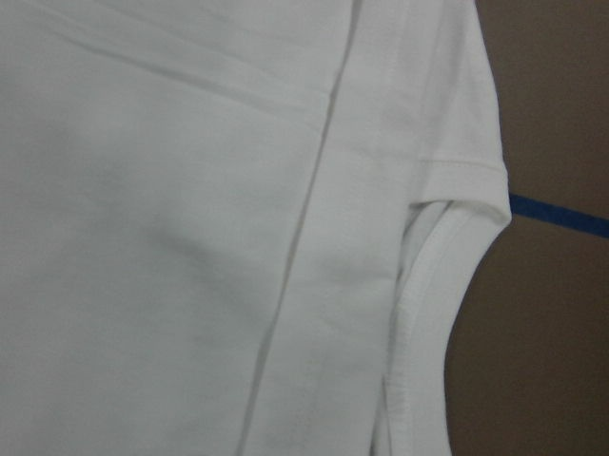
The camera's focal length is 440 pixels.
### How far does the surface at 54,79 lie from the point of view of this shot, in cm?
It's about 17.9 cm away.

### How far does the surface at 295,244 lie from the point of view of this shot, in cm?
It's about 18.8 cm away.

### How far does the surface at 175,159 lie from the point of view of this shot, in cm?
It's about 18.4 cm away.

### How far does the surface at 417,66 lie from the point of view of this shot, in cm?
It's about 21.9 cm away.

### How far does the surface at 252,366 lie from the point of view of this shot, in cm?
It's about 17.5 cm away.

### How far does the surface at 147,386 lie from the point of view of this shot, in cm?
It's about 16.6 cm away.

